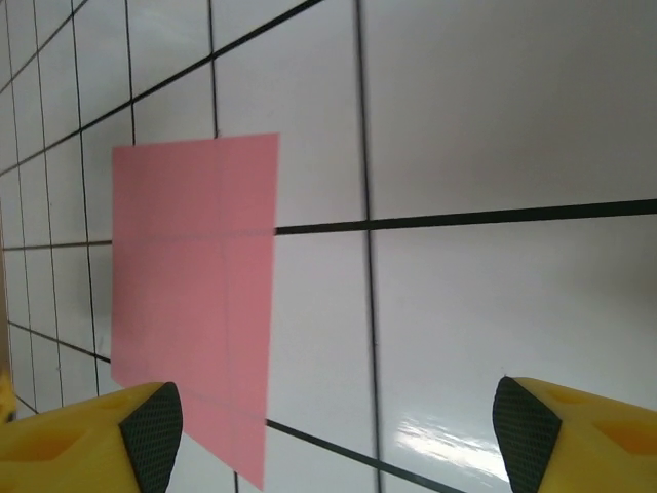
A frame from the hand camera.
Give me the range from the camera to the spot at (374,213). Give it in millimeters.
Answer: About 164 millimeters from the camera.
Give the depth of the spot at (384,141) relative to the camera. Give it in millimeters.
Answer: Maybe 159 millimeters.
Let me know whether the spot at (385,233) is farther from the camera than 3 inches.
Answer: Yes
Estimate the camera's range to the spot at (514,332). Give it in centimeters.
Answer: About 13.2 centimeters from the camera.
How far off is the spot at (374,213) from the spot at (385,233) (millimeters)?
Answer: Close to 10 millimeters.
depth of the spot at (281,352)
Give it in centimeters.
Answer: That's 20.4 centimeters.
